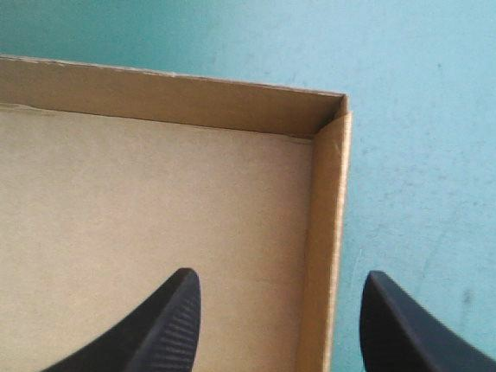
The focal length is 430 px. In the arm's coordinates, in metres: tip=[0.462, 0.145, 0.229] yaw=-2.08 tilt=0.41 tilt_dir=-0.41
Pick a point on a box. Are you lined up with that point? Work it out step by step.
Box: pixel (139, 175)
Where the gripper would land: (286, 250)
Error right in the image ≈ -0.092 m
Error up in the image ≈ 0.045 m
Image right, in the arm's axes = (cos(yaw), sin(yaw)) = (cos(-2.08), sin(-2.08)) = (-0.487, -0.873)
Image up, in the arm's axes = (-sin(yaw), cos(yaw)) = (0.873, -0.487)
Move = error right · image right + error up · image up = -0.092 · (-0.487, -0.873) + 0.045 · (0.873, -0.487) = (0.084, 0.058) m
Target = tip + move = (0.462, 0.145) + (0.084, 0.058) = (0.546, 0.203) m
Length of the move = √(0.084² + 0.058²) = 0.102 m
Lined up (within 0.02 m)? 0.102 ≥ 0.02, so no
